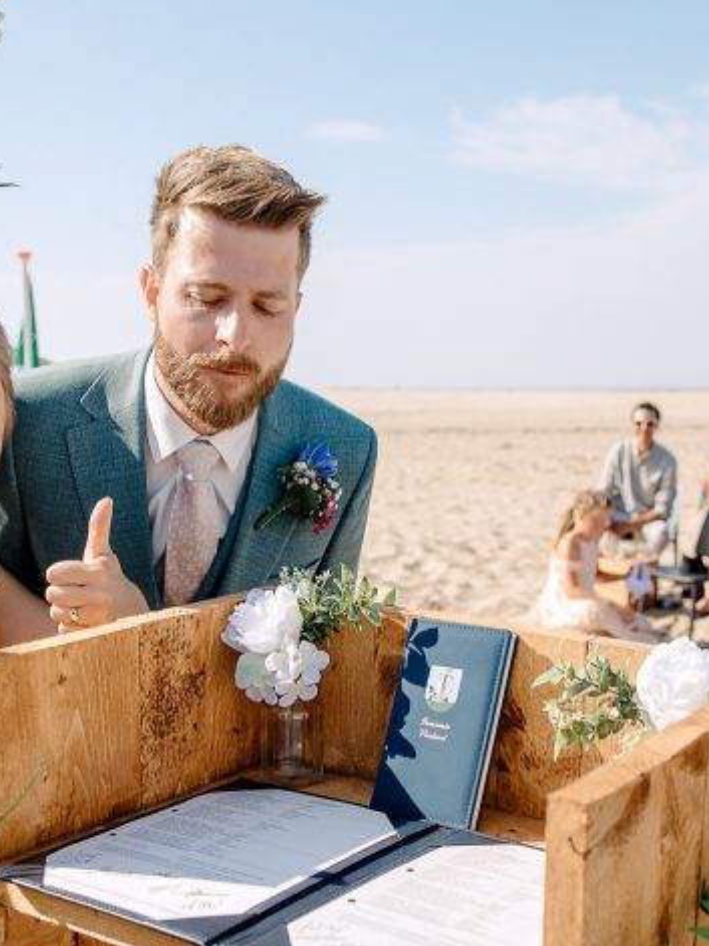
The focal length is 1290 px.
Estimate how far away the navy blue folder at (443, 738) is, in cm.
186.4
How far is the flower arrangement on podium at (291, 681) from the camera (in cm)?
196.3
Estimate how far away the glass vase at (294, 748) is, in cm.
207.8
